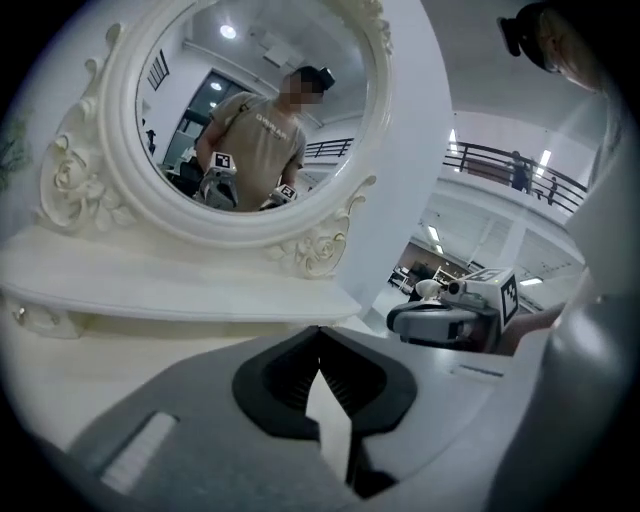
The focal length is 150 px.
> Could you figure out which of the spot at (330,249) and the spot at (255,233) is farther away?
the spot at (330,249)
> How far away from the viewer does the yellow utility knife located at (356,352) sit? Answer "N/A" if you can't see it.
N/A
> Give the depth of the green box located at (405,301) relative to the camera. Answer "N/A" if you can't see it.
N/A
> Say how far the spot at (284,258) is from the spot at (317,302).
12.3 cm
> is there a low raised shelf here
yes
